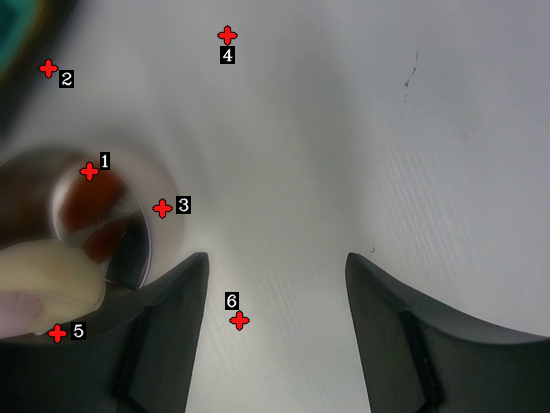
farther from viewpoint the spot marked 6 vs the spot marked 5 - The spot marked 6
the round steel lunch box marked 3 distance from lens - 0.239 m
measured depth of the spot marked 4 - 0.255 m
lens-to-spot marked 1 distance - 0.263 m
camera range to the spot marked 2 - 0.270 m
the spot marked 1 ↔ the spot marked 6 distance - 0.161 m
